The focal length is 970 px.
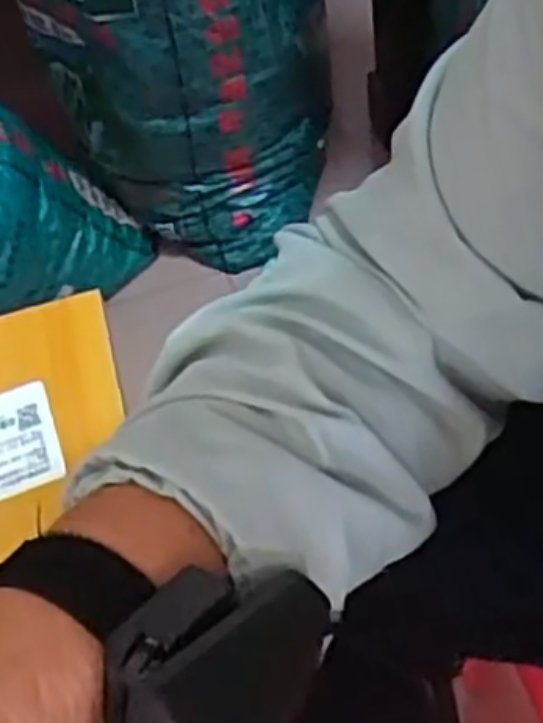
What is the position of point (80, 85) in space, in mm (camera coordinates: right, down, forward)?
(-191, -275, 946)

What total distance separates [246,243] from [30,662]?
874 millimetres

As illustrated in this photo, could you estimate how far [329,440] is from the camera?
29.8 centimetres

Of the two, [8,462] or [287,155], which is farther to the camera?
[287,155]

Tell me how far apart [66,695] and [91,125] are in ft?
2.692

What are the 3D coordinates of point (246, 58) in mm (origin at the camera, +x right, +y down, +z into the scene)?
(-24, -289, 905)

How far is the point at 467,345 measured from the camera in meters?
0.311

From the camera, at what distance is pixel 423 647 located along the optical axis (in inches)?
17.82

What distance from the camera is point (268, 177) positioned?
1055 millimetres

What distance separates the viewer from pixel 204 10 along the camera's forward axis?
0.843 meters

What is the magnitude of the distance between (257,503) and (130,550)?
0.123 feet

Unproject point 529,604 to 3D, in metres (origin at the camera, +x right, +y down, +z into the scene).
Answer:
(0.116, 0.108, 0.454)

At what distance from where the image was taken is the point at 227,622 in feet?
0.809

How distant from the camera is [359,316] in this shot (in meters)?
0.318

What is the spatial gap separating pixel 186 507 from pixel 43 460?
0.140 meters

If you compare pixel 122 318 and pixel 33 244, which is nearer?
pixel 33 244

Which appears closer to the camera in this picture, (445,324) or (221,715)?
(221,715)

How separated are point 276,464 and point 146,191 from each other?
79.9cm

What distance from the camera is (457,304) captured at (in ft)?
0.986

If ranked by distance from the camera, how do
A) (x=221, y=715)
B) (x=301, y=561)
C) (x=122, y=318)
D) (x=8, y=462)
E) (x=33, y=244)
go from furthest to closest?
(x=122, y=318), (x=33, y=244), (x=8, y=462), (x=301, y=561), (x=221, y=715)

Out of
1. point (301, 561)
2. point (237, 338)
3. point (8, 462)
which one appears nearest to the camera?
point (301, 561)

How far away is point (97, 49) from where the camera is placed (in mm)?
889

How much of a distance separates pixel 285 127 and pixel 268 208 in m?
0.100
